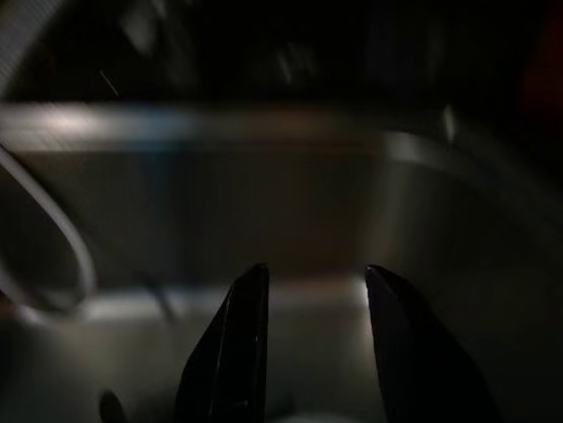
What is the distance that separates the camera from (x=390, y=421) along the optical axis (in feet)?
0.26

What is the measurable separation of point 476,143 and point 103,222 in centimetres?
32.8

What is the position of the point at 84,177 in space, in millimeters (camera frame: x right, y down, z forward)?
(-167, -29, 346)

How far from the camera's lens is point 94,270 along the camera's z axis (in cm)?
39.4

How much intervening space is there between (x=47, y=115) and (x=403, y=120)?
29.7 cm

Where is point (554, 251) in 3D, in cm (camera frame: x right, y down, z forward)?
(16.8, 2.4, 24.9)

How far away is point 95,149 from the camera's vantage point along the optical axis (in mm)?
338

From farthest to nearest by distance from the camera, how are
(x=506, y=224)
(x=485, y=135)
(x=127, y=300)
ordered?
(x=127, y=300), (x=485, y=135), (x=506, y=224)

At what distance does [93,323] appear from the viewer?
398 mm

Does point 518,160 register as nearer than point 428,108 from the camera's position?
Yes

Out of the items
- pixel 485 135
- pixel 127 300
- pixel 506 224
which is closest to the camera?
pixel 506 224

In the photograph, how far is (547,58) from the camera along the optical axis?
1.118 feet

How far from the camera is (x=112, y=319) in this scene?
0.40m

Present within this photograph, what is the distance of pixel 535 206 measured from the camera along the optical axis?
270 mm

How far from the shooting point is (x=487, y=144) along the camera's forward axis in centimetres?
32.3

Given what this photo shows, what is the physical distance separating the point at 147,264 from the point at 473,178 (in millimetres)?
304

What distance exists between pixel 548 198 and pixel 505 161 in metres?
0.05

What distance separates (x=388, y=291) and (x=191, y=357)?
0.151 ft

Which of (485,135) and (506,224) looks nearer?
(506,224)

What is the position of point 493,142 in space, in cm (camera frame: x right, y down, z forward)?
(16.7, -5.4, 32.1)

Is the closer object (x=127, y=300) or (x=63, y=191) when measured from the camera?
(x=63, y=191)

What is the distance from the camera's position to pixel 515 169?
0.29 meters

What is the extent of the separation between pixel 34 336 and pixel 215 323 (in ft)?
1.27
